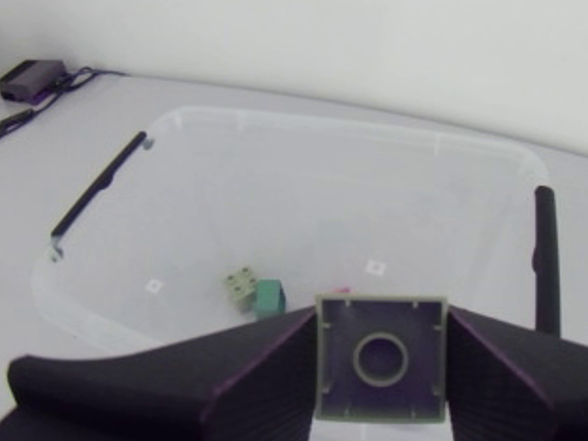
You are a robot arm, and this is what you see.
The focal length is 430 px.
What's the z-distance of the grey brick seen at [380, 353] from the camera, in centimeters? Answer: Around 9.6 cm
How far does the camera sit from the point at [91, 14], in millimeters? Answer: Around 782 mm
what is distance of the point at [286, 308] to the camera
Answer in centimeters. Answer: Around 39.7 cm
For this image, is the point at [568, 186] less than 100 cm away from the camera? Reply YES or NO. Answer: YES
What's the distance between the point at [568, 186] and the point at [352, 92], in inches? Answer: Around 13.3 in
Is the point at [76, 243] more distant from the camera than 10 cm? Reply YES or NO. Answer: YES
